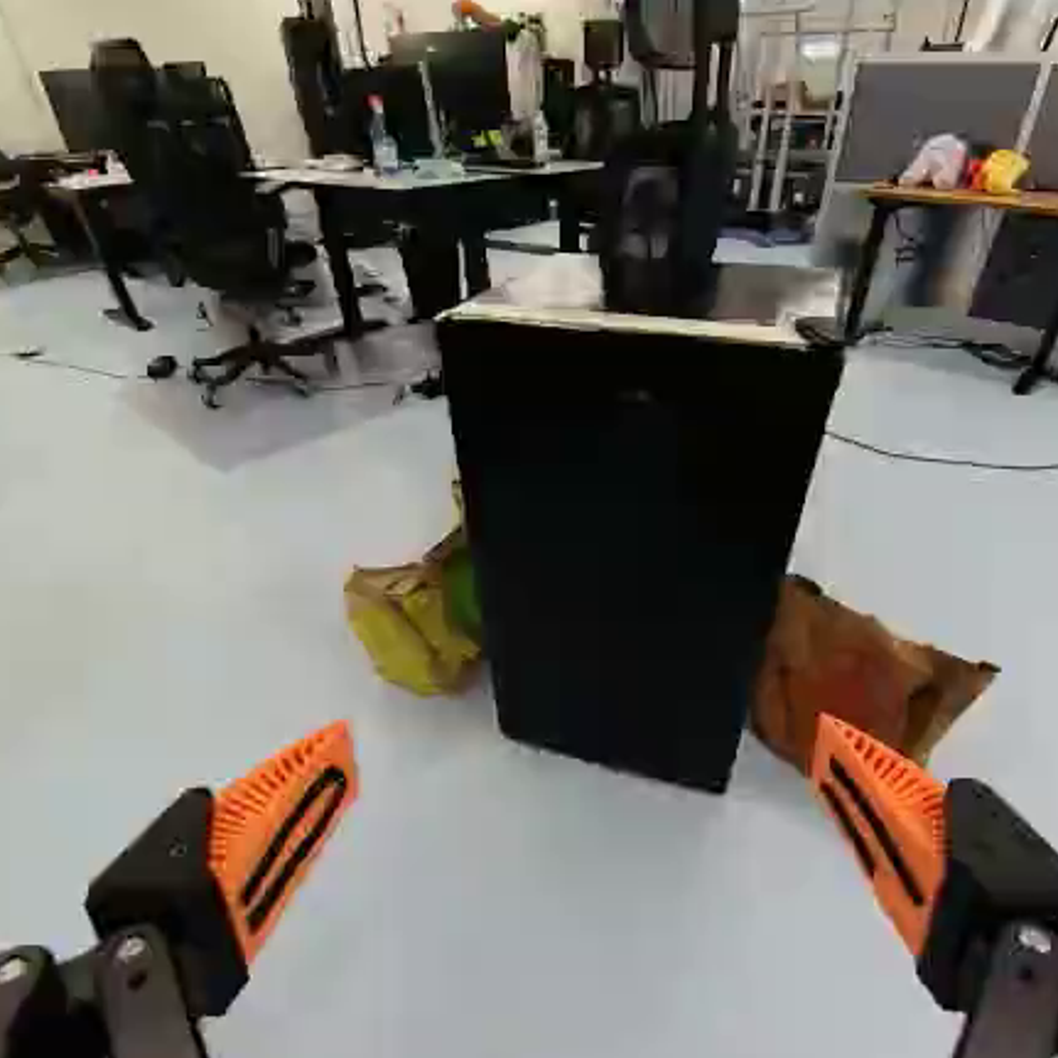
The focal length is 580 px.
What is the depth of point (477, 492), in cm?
82.6
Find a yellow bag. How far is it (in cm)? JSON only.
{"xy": [411, 627], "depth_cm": 121.3}
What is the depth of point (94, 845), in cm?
102.1
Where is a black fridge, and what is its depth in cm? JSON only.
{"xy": [632, 536], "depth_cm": 78.4}
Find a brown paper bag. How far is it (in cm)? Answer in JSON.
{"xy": [870, 678], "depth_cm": 102.2}
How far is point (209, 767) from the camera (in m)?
1.145
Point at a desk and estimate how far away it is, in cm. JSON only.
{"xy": [1051, 207], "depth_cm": 217.9}
